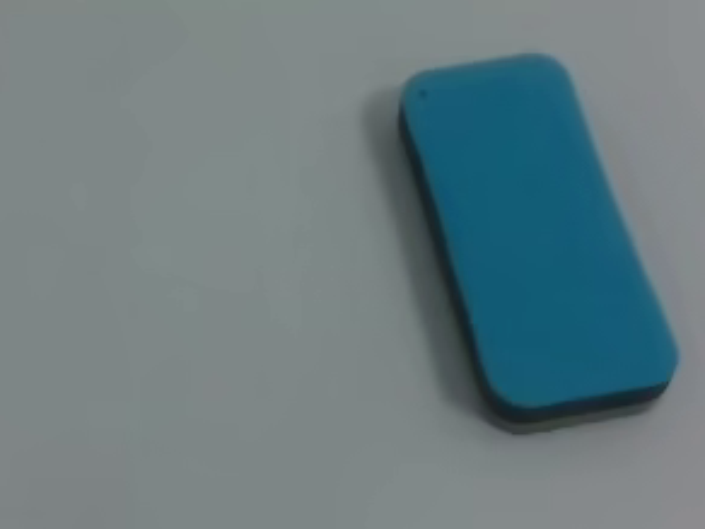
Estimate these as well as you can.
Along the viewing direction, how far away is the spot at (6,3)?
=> I'd say 17.8 inches.
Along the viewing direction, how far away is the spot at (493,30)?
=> Roughly 17.8 inches from the viewpoint.
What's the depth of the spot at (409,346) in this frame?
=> About 15.9 inches.
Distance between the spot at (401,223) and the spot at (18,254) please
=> Straight line: 4.3 inches.
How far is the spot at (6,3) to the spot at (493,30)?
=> About 6.0 inches.
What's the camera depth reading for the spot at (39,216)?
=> The depth is 16.4 inches.
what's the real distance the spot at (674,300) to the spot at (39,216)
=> About 7.1 inches apart.
